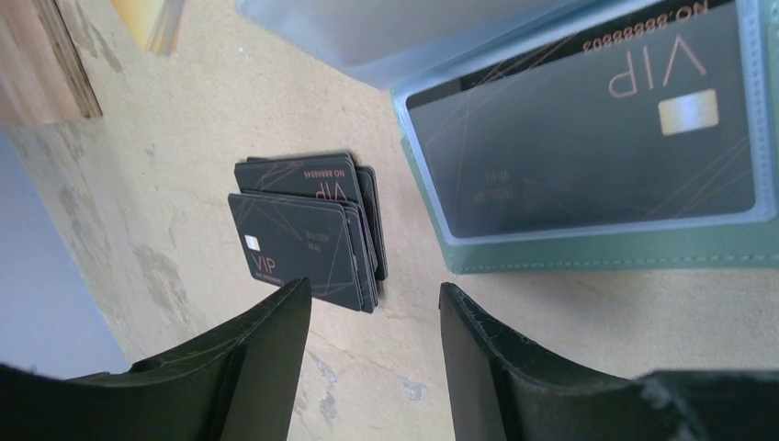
Q: If only the dark VIP card near (589, 137) can be moved, which way, left or right, should it go in the camera image to line up with the gripper?
A: Left
Q: Was the camera aimed too far left to have the dark VIP card near (589, 137) centred?
A: Yes
